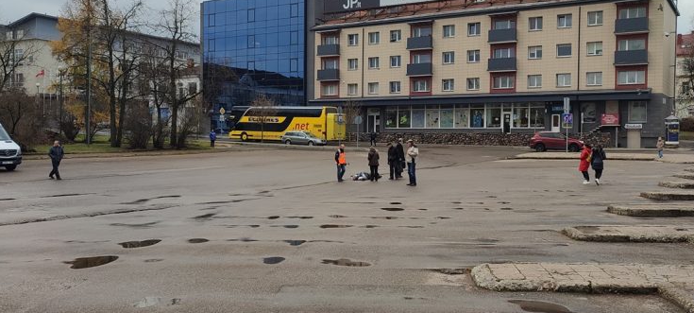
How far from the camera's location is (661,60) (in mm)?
47126

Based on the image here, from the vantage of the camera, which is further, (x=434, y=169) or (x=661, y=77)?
(x=661, y=77)

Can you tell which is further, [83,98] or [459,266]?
[83,98]

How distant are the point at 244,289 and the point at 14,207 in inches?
407

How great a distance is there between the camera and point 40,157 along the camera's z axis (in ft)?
106

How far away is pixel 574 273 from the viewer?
6.40 m

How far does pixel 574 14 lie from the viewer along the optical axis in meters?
51.2

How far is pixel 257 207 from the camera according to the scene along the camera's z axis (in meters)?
13.8

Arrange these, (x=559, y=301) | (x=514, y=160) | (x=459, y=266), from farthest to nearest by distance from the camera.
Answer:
(x=514, y=160)
(x=459, y=266)
(x=559, y=301)

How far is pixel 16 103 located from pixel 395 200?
2986cm

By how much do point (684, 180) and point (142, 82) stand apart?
36989 millimetres

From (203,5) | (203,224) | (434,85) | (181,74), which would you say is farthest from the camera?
(203,5)

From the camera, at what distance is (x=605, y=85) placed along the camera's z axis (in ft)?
162

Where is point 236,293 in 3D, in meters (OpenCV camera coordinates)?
(-1.13, 1.41, 6.01)

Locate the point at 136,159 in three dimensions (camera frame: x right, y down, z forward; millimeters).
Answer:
(-12648, 166, 35293)

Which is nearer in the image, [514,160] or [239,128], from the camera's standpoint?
[514,160]

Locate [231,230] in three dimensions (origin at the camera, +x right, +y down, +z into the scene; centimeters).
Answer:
(-203, 130, 1033)

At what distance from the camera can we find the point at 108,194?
669 inches

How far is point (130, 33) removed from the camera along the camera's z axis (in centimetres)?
4321

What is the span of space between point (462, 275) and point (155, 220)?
718 cm

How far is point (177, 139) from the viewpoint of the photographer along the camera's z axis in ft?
146

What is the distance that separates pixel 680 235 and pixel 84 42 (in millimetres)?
41725

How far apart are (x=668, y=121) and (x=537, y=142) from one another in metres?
11.5
